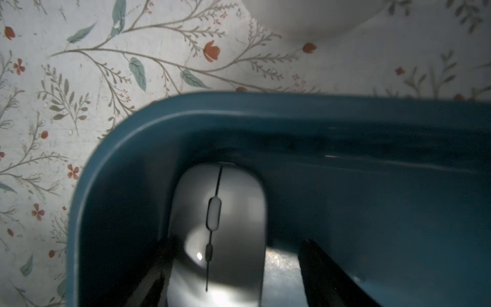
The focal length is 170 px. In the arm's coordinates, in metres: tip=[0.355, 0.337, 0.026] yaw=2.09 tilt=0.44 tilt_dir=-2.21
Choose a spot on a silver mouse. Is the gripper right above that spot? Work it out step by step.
Silver mouse: pixel (217, 226)
Where the gripper would land: (239, 248)
Offset right in the image ~ -0.010 m
Offset up in the image ~ 0.015 m
Image right, in the arm's axes = (cos(yaw), sin(yaw)) = (cos(2.09), sin(2.09)) = (-0.496, 0.868)
Image up, in the arm's axes = (-sin(yaw), cos(yaw)) = (-0.868, -0.496)
Move = offset right * image right + offset up * image up = -0.010 * (-0.496, 0.868) + 0.015 * (-0.868, -0.496) = (-0.008, -0.016) m
Target = tip + move = (0.355, 0.337) + (-0.008, -0.016) = (0.347, 0.321) m
Length of the move = sqrt((-0.008)**2 + (-0.016)**2) = 0.018 m
Lined up (within 0.02 m)? 0.018 < 0.02, so yes
